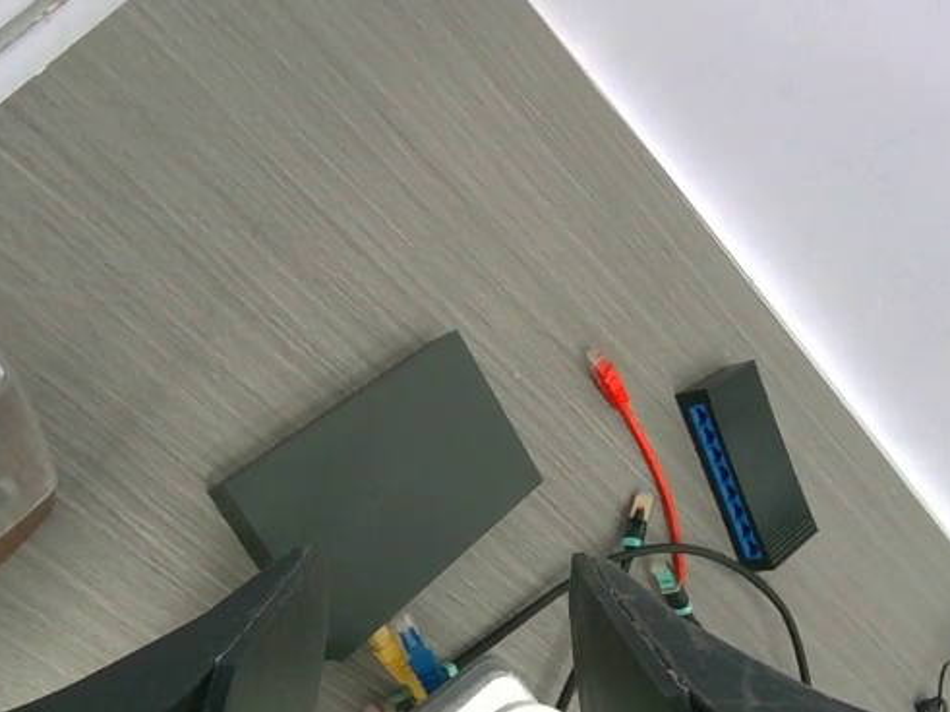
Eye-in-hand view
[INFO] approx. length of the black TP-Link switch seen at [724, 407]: 143 mm
